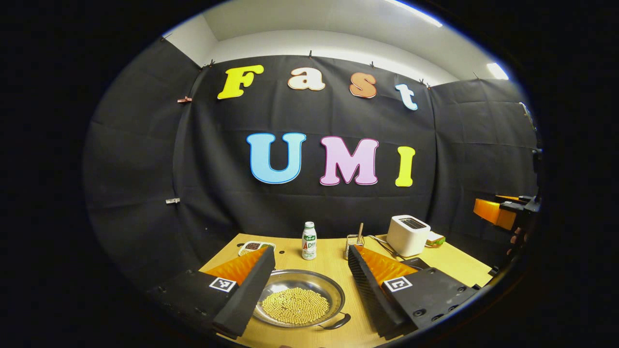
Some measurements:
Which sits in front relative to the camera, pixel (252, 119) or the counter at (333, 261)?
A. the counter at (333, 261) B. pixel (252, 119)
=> A.
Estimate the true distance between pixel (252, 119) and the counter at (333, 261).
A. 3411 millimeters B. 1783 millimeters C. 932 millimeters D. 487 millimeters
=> C.
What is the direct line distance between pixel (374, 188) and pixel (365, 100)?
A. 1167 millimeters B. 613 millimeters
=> B.
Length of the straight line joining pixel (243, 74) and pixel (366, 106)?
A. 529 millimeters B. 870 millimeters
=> B.
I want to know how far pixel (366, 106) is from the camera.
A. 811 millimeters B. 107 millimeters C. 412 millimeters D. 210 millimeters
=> A.
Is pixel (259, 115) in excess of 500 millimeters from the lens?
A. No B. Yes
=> B.
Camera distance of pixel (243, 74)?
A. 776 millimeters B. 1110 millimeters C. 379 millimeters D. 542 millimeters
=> A.
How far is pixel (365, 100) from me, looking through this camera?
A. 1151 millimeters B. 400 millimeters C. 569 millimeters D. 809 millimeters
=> D.
